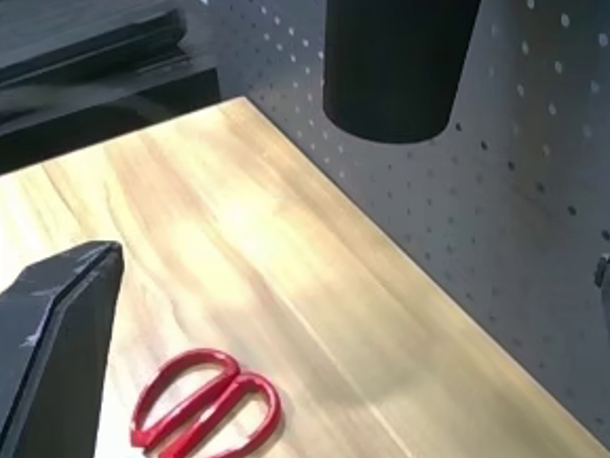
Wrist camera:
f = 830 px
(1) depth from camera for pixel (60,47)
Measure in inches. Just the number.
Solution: 41.5
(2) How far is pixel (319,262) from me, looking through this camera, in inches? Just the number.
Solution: 24.3
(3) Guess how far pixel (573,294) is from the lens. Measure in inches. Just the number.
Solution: 18.1
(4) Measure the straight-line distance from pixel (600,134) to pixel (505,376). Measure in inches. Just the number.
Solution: 7.5
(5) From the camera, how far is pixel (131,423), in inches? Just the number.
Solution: 19.9
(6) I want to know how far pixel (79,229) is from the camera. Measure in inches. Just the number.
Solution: 26.1
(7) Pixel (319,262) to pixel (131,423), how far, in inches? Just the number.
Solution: 7.4
